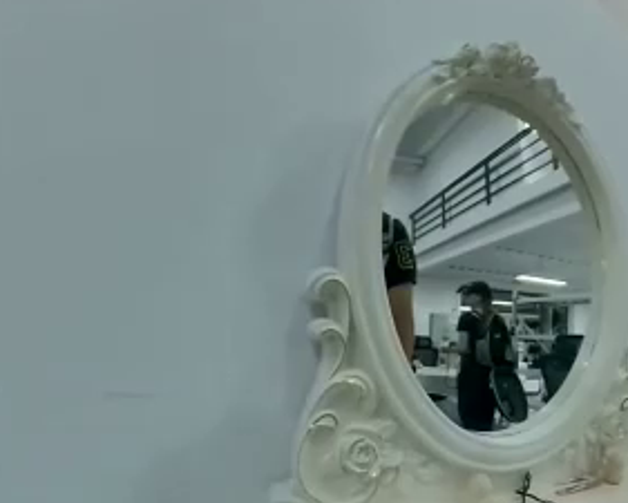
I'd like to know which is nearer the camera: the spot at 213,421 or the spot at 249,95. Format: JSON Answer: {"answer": "spot at 213,421"}
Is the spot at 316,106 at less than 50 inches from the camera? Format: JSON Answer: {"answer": true}
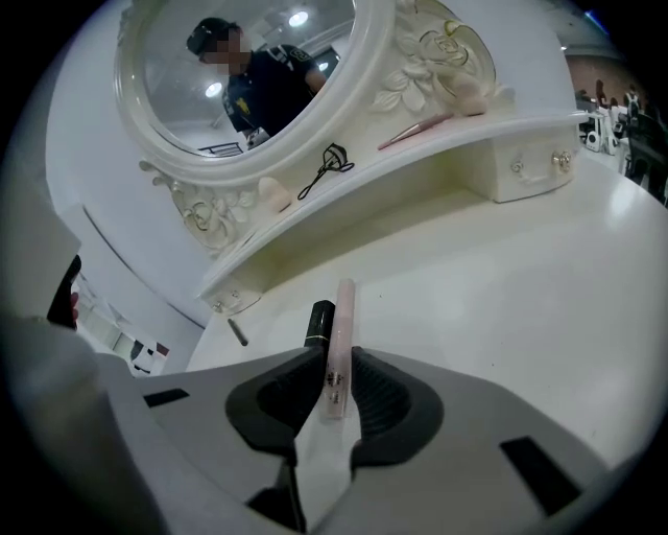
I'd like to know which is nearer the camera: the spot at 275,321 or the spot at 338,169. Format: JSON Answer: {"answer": "spot at 338,169"}
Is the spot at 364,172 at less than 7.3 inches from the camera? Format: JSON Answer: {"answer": true}
